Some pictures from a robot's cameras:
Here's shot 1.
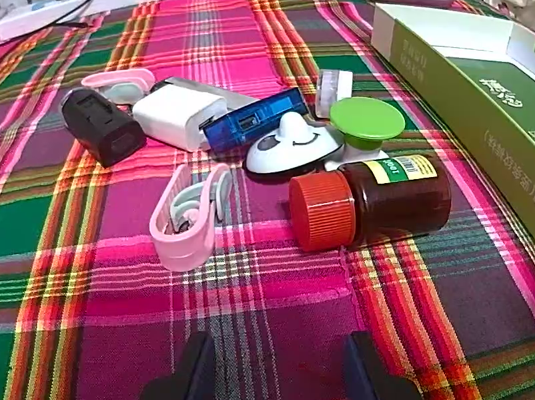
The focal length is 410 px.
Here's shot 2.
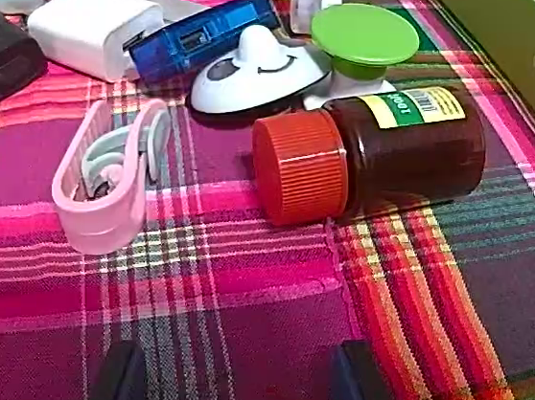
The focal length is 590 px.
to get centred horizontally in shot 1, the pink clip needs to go right.
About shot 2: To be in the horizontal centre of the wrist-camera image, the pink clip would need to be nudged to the right.
